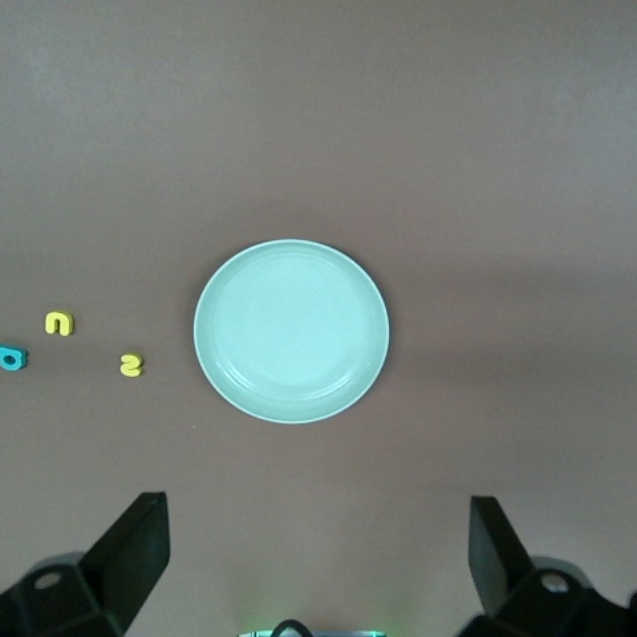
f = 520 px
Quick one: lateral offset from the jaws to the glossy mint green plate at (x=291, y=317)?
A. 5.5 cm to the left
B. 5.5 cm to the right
A. 5.5 cm to the left
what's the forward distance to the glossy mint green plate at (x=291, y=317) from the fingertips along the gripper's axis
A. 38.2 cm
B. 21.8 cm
A. 38.2 cm
